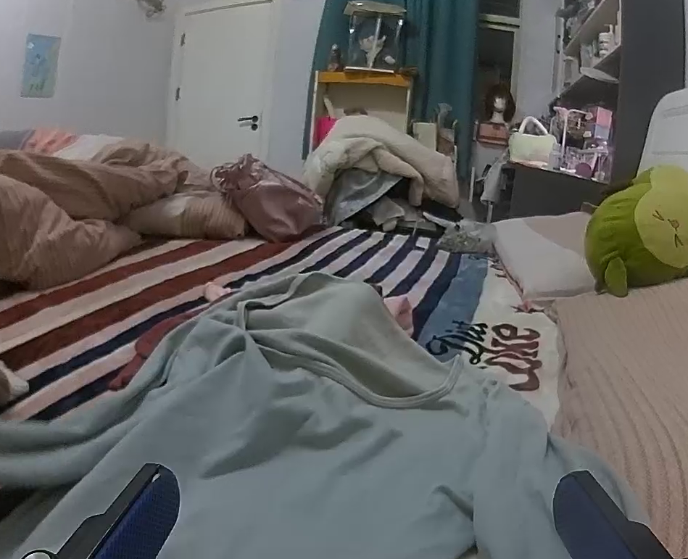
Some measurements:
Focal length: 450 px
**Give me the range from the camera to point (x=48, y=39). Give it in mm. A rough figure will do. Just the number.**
2174

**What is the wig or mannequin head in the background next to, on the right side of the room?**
It is next to the dark shelving unit, near the teal curtain.

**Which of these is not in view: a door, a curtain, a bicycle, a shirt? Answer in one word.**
Bicycle

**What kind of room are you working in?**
A bedroom

